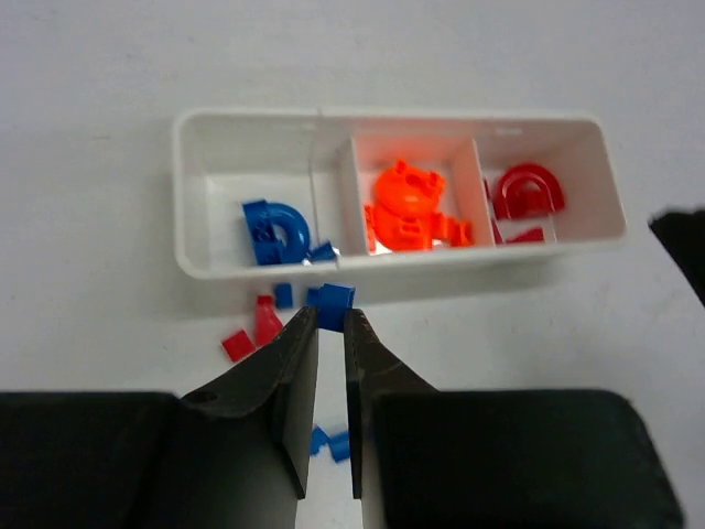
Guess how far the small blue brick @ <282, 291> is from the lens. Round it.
Maybe 28 cm.

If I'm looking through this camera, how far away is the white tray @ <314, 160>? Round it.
Around 30 cm.

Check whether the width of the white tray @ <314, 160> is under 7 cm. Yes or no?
No.

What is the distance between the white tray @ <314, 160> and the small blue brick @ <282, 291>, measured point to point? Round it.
It comes to 9 cm.

